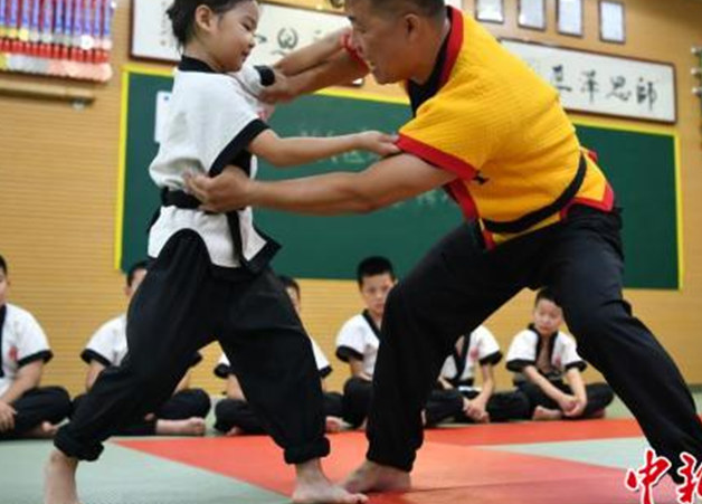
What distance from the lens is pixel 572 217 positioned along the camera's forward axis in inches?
87.8

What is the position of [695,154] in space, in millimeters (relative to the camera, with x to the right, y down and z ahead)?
(2920, -823, 7657)

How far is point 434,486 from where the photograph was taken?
2.51 m

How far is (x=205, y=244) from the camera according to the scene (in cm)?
220

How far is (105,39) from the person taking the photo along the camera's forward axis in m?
5.67

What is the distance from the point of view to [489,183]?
7.19ft

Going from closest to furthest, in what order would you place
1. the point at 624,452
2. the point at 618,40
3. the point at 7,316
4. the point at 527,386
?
the point at 624,452
the point at 7,316
the point at 527,386
the point at 618,40

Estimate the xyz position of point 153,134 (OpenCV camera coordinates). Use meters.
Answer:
(-1.26, -0.75, 5.81)

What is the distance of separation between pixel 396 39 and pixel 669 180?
598 cm

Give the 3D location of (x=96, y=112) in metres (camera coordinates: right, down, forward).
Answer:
(-1.60, -0.88, 5.70)

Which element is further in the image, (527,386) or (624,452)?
(527,386)

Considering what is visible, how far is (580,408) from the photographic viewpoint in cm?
516

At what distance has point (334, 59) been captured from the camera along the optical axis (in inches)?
97.3

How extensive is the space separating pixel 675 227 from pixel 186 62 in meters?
6.04

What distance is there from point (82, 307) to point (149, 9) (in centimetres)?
195

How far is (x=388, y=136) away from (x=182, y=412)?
2797 mm

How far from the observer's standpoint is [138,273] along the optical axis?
4622 mm

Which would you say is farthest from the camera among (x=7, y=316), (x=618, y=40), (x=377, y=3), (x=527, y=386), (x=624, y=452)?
(x=618, y=40)

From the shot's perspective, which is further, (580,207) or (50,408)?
(50,408)

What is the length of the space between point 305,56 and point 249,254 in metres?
0.60

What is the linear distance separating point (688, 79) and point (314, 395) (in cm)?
643

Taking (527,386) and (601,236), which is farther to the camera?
(527,386)

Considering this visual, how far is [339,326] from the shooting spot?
20.6 feet
